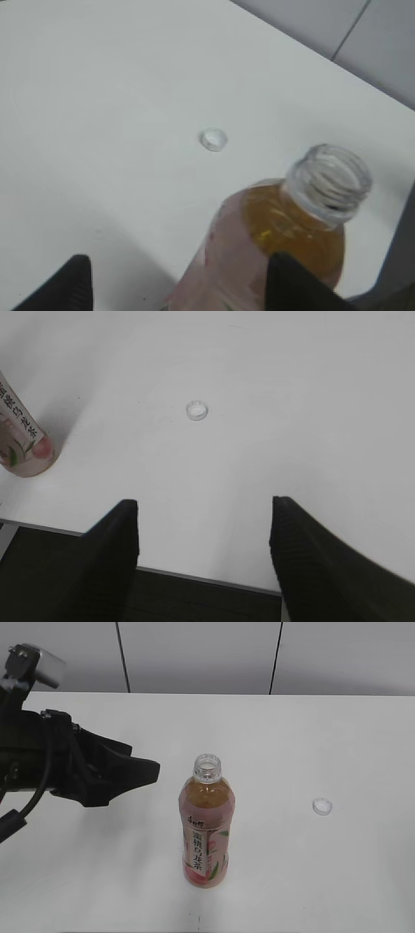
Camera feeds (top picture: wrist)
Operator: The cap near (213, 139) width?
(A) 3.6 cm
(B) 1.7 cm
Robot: A
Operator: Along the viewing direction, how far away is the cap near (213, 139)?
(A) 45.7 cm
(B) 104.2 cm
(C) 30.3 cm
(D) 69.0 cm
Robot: A
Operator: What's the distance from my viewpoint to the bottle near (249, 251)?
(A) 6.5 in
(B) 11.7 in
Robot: A
